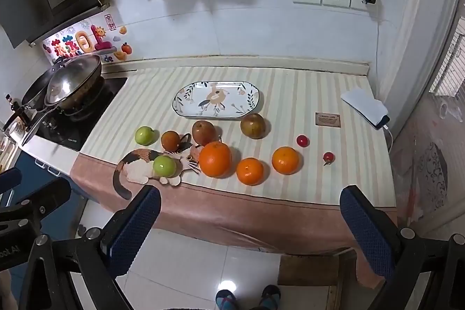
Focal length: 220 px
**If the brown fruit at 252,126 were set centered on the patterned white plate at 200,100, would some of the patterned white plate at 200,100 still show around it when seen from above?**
Yes.

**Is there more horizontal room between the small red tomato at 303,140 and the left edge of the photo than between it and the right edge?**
Yes.

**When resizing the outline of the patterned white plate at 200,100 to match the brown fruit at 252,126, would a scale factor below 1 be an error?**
No.

